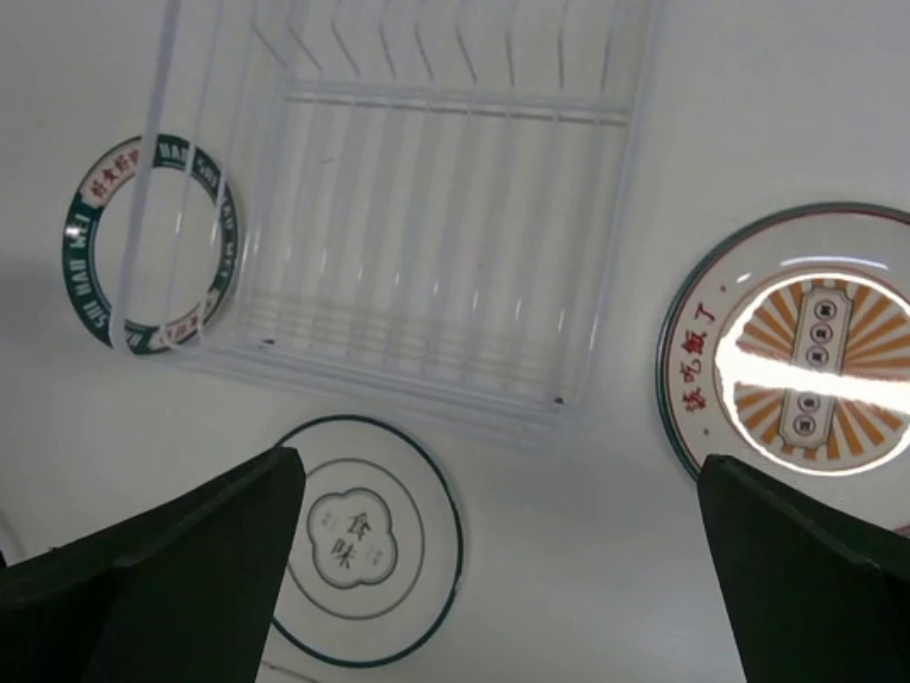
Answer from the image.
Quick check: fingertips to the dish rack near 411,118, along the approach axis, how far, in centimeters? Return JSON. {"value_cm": 37.8}
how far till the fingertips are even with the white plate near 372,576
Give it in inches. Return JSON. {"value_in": 4.9}
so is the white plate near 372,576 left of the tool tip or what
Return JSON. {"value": true}
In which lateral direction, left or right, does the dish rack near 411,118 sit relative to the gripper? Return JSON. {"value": "left"}
